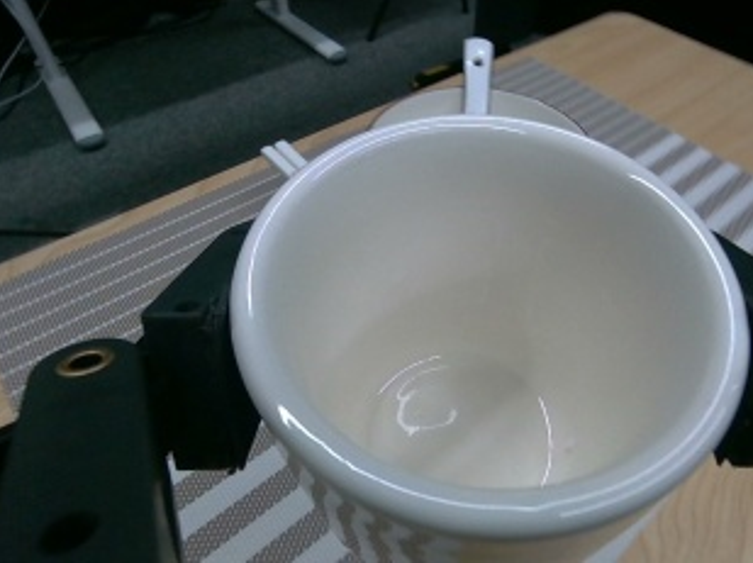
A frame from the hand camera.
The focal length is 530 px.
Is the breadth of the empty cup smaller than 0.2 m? Yep.
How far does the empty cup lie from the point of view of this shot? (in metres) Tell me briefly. Measured from the camera, the empty cup is 0.123 m away.
